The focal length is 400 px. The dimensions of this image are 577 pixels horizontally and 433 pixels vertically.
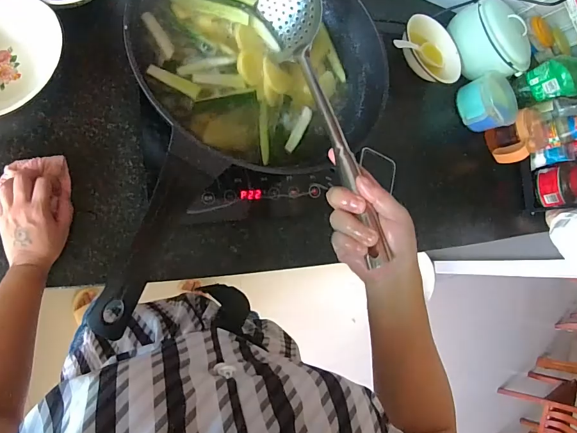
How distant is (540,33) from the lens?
32.01 inches

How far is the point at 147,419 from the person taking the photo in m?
0.191

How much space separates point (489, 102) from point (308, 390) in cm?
71.1

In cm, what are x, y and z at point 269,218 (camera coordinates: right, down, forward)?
(-2.8, 0.4, 58.9)

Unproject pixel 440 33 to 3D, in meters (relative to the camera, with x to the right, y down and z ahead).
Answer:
(0.343, -0.393, 0.747)

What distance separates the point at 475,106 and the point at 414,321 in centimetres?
58.4

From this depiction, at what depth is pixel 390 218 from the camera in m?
0.373

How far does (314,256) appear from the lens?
1.972 ft

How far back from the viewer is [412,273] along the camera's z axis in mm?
381

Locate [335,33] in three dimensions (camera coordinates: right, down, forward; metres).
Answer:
(0.078, -0.275, 0.549)

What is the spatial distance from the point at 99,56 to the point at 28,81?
0.110 meters

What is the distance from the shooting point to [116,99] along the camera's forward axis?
0.497 metres

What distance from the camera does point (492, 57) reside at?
75.8 centimetres

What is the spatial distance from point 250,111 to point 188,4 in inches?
6.40

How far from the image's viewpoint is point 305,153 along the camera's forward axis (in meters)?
0.498

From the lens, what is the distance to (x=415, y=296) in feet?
1.250
